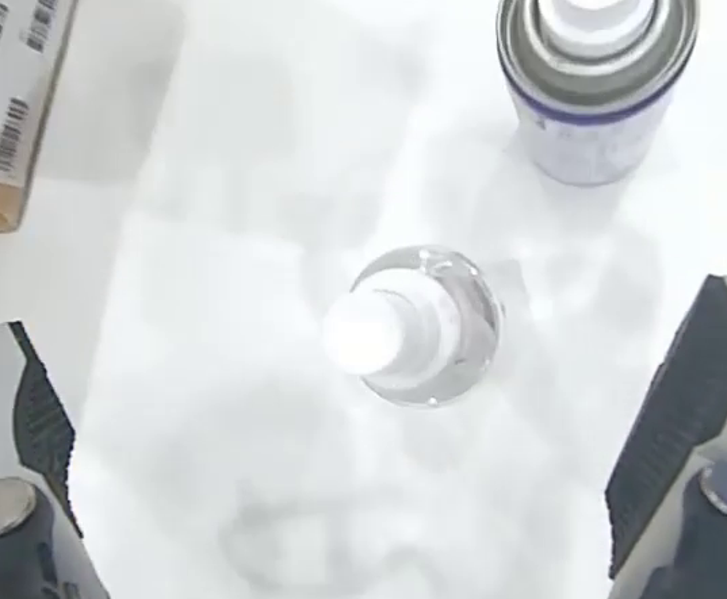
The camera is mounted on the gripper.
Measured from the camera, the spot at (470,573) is 0.252 meters away.
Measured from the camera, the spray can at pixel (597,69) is 0.140 meters away.
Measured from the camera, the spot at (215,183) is 0.284 meters away.
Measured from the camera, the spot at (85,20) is 0.302 meters away.
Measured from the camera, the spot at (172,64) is 0.289 meters away.
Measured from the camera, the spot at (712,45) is 0.220 meters away.
